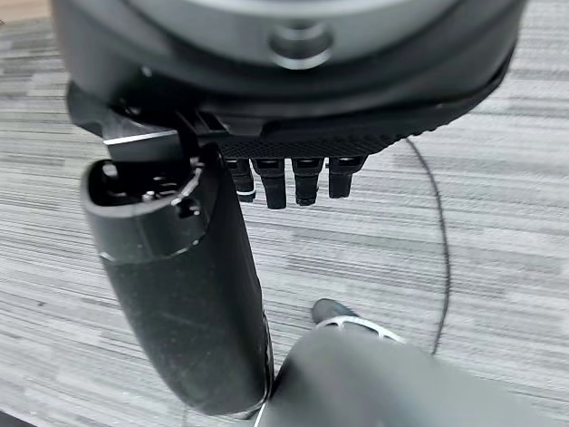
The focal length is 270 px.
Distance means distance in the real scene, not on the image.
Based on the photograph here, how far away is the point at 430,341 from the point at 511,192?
32.7cm

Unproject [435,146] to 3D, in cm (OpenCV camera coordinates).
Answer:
(30.5, -13.5, 56.3)

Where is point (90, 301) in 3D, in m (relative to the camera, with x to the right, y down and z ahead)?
(-0.459, 0.208, 0.636)

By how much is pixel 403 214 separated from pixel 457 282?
6.41 inches

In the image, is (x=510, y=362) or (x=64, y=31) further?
(x=510, y=362)

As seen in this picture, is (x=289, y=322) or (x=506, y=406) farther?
(x=289, y=322)

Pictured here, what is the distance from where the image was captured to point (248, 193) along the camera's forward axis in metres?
0.143

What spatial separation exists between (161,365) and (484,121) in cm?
68.4

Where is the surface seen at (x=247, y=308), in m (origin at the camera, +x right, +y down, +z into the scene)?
(-0.010, 0.026, 0.072)

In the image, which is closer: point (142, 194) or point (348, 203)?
point (142, 194)

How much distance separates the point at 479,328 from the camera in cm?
51.2

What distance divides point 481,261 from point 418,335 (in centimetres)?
18.8

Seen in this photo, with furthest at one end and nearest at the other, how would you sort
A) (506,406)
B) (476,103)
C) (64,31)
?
(506,406)
(476,103)
(64,31)

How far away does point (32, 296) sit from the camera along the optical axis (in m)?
0.673

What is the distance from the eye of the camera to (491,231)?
53.1cm

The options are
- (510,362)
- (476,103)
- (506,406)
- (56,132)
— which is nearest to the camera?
(476,103)

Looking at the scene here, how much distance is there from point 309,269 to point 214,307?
0.522m

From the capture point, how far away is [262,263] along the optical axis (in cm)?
58.8

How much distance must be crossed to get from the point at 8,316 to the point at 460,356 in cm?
106.0

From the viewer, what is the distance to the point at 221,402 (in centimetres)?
8.1

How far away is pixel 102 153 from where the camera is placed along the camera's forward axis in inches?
26.18

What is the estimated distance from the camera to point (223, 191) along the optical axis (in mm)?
58

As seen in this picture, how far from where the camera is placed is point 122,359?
0.600m
